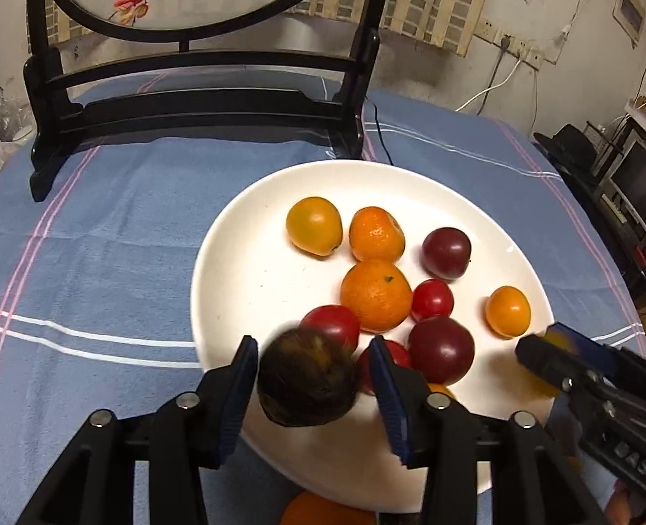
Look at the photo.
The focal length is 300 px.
[request] In this image, which is closer: the surface at <461, 58> or the surface at <257, 176>?
[reply] That's the surface at <257, 176>.
[request] In this image, which is closer: the surface at <270, 40> or the surface at <354, 331>?
[reply] That's the surface at <354, 331>.
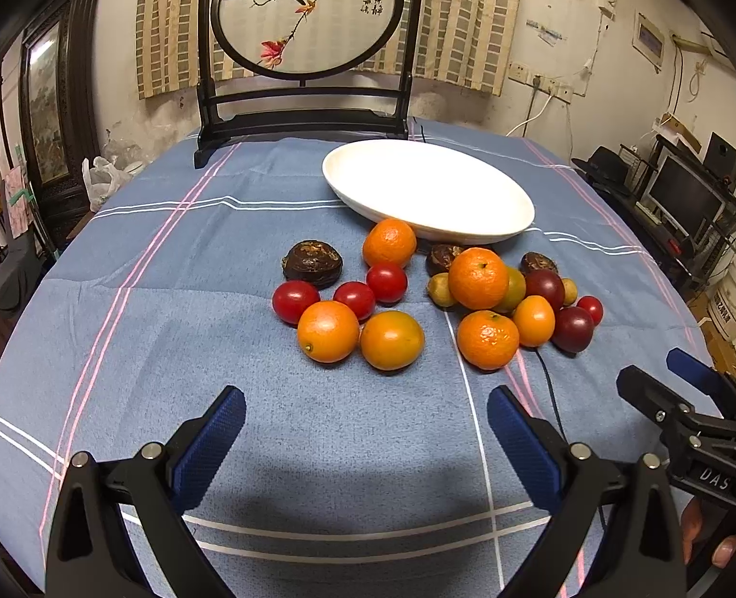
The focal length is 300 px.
[request] In this image, which is closer: the surface at <377, 473> or the surface at <550, 209>?
[reply] That's the surface at <377, 473>.
[request] In this image, which is closer: the surface at <245, 93> or the surface at <143, 255>?
[reply] That's the surface at <143, 255>.
